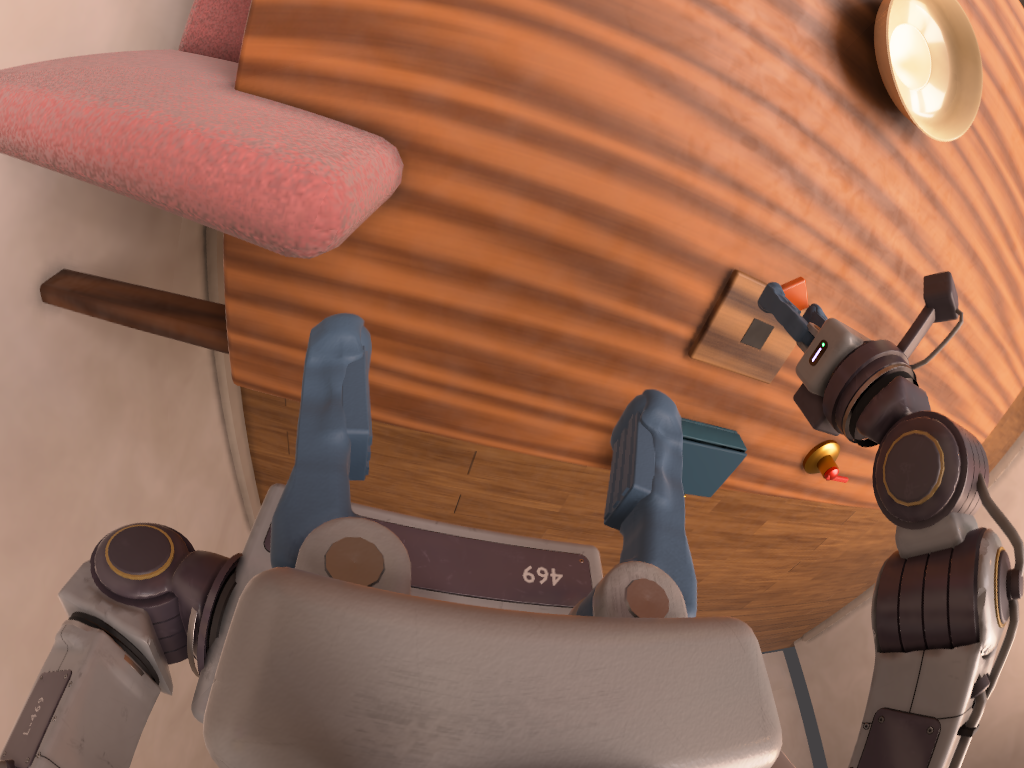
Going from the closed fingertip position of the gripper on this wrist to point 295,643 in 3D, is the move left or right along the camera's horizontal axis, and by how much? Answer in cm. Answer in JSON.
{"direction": "left", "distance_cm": 1.9}

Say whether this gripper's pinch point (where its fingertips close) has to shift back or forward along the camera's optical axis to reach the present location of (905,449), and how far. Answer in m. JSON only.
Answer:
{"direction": "forward", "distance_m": 0.034}

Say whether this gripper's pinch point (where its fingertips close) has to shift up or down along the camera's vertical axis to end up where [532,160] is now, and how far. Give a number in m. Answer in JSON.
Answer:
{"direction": "up", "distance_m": 0.205}

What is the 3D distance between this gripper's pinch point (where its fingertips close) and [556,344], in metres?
0.373

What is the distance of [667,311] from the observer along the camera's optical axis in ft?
1.520

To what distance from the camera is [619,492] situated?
0.328 feet

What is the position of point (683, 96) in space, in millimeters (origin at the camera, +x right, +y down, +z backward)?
(159, -266, -324)

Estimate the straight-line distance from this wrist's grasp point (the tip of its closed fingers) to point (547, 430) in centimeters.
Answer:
45.2

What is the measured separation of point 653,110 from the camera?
0.335m

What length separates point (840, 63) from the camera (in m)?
0.276

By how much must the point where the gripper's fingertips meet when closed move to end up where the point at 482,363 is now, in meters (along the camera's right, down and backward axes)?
(-0.031, -0.023, -0.381)

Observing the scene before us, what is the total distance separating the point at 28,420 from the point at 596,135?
1044mm

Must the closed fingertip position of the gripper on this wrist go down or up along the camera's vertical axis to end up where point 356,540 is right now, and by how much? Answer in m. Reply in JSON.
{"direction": "down", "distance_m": 0.025}

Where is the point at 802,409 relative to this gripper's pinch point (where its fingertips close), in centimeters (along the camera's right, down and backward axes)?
(20.6, 1.8, -13.7)

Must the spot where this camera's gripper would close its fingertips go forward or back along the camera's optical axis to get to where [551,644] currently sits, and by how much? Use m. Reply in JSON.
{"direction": "back", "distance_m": 0.079}

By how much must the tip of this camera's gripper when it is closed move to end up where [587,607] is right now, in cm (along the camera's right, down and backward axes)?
(1.7, 4.1, 5.1)

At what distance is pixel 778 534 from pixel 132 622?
2768 mm

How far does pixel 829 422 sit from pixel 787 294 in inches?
4.70

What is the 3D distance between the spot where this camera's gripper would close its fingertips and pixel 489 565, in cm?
25.0

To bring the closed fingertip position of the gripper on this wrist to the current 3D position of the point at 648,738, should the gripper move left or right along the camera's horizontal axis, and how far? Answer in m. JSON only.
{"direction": "right", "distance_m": 0.019}
